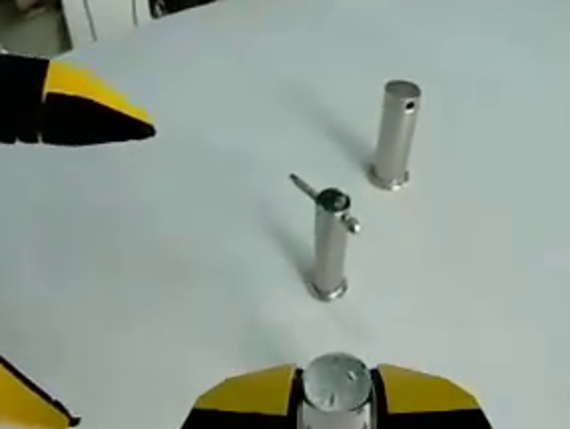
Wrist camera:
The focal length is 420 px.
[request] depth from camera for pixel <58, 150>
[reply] approx. 28.9cm
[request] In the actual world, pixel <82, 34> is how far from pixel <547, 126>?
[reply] approx. 197.8cm
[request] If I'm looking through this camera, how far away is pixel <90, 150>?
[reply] approx. 28.6cm
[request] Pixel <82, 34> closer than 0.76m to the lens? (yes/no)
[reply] no
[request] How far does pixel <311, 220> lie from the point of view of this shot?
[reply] approx. 23.7cm
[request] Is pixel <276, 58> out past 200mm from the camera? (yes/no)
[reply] yes
